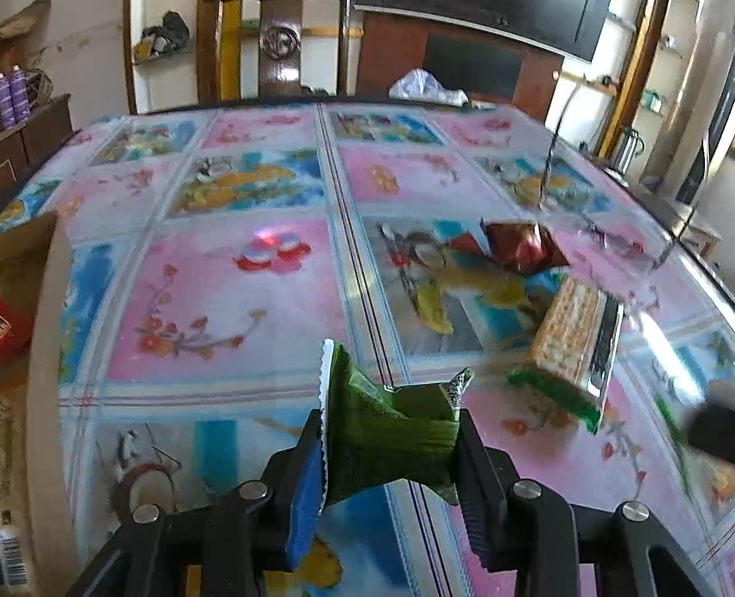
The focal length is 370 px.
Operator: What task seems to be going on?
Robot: Picking up snack packets, perhaps to box them.
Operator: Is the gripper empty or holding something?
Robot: The gripper is holding something between its fingers.
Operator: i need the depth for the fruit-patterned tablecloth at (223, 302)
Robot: Approx. 19.0 cm.
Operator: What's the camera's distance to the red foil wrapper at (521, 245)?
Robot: Approx. 21.0 cm.
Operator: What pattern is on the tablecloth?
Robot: It has pink and blue panels with printed fruit and flowers, divided by striped bands.
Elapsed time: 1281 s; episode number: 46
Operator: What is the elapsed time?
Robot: The elapsed time is 1281 s.
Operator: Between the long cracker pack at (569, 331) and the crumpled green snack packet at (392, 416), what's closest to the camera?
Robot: The crumpled green snack packet.
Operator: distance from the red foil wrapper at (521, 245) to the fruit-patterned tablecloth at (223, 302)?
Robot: Approx. 17.6 cm.
